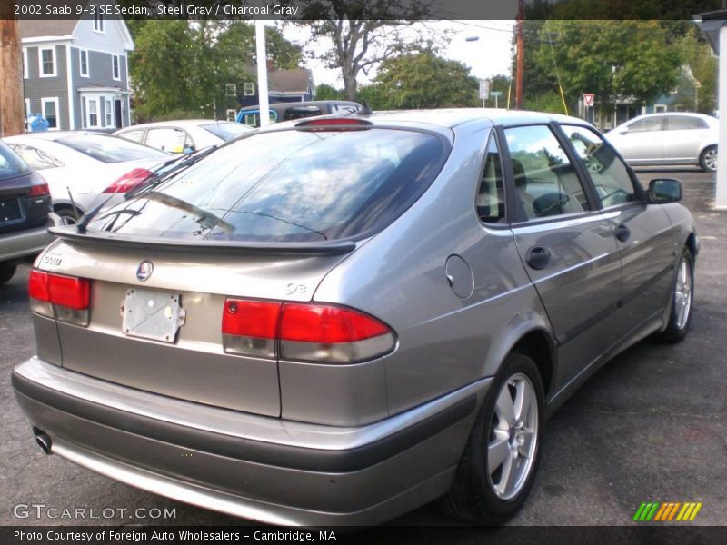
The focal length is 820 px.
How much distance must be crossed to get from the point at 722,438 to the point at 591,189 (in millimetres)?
1426

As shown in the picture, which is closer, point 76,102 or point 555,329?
point 555,329

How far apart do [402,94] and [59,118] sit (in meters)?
21.1

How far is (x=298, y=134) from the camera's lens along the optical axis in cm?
369

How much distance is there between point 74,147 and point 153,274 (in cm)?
713

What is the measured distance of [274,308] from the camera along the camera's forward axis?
8.54ft

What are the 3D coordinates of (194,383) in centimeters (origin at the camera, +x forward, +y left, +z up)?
(278, 57, -38)

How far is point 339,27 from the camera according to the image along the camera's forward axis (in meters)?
43.6

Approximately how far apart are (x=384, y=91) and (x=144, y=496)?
51715 millimetres

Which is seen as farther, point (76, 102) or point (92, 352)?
point (76, 102)

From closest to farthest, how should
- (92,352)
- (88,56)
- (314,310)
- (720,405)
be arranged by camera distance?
(314,310)
(92,352)
(720,405)
(88,56)

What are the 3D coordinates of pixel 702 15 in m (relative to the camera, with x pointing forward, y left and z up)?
(12.81, -5.31, 4.03)

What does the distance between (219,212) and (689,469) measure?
8.01 ft

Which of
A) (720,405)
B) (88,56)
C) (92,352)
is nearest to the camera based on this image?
(92,352)

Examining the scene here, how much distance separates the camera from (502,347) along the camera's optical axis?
312 cm

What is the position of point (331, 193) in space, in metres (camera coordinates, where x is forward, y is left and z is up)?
(3.08, 0.12, 0.30)

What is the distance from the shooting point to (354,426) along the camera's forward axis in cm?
254

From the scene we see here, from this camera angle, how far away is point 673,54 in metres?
50.0

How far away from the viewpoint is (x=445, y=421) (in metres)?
2.80

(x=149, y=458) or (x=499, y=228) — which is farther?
(x=499, y=228)

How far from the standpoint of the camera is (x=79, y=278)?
3105 mm

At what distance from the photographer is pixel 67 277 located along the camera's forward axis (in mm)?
3148

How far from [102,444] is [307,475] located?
2.94 feet
